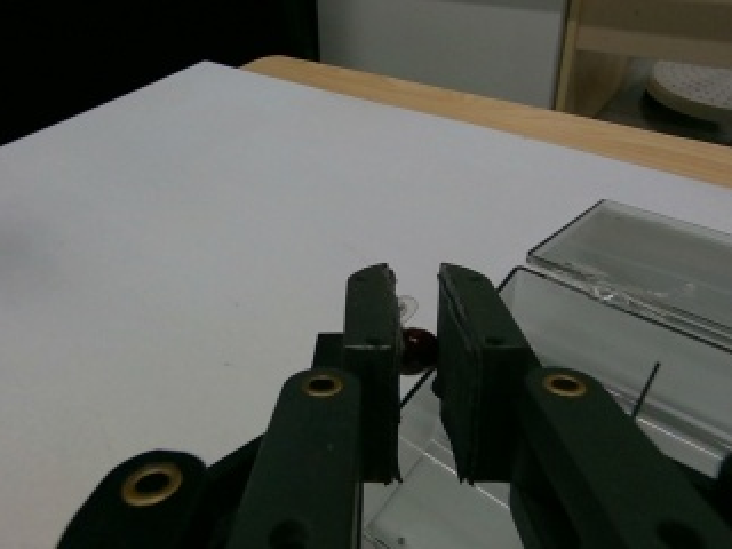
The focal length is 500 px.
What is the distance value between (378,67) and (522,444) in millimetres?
1663

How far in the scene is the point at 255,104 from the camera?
1.568 feet

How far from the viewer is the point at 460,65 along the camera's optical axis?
56.50 inches

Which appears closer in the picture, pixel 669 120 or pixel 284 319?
pixel 284 319

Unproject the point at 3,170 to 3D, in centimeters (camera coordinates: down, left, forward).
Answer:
(-9.0, 31.2, 42.9)

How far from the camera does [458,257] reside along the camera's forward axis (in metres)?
0.281

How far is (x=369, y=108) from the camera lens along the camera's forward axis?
1.461ft

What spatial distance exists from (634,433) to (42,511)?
220 millimetres

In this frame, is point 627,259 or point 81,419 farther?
point 627,259

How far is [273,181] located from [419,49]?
128.5cm

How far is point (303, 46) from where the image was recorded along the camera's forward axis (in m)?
1.423

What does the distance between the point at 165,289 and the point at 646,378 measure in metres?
0.246

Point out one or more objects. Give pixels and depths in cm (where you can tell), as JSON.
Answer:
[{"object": "small dark red bead", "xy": [417, 346], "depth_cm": 10.0}, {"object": "clear plastic box", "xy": [687, 309]}]

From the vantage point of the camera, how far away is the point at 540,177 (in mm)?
333

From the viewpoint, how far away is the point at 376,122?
1.386 feet

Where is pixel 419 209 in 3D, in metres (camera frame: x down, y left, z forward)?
(-0.042, -0.035, 0.321)

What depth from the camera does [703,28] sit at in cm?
109.1

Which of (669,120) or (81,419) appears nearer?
(81,419)
